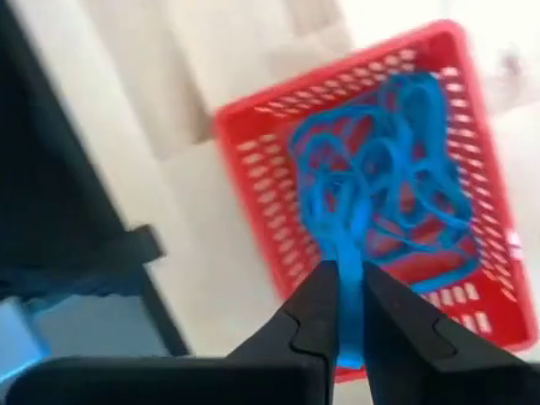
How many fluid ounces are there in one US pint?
16 US fluid ounces
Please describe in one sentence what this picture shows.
A dark gripper is positioned over a red perforated plastic basket containing blue bands, one of which appears to be held between its jaws, above a pale surface.
what is distance between pixel [187, 277] and the red basket at [379, 183]
Reply in plain English.
The straight-line distance between pixel [187, 277] and the red basket at [379, 183] is 15.2 cm.
distance pixel [467, 224] and pixel [169, 235]
Reply in plain English.
The Euclidean distance from pixel [467, 224] to pixel [169, 235] measures 18.8 cm.
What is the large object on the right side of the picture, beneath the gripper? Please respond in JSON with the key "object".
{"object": "red basket"}
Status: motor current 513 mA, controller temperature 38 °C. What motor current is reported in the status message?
513 mA
Tell me which of the red basket at [379, 183] and pixel [169, 235] sits nearer to the lens. Reply in plain English.
Between pixel [169, 235] and the red basket at [379, 183], the nearer to the camera turns out to be the red basket at [379, 183].
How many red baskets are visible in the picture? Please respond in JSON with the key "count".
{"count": 1}
What depth does the camera see pixel [364, 57] at? Reply in plain English.
Pixel [364, 57] has a depth from the camera of 15.4 cm.
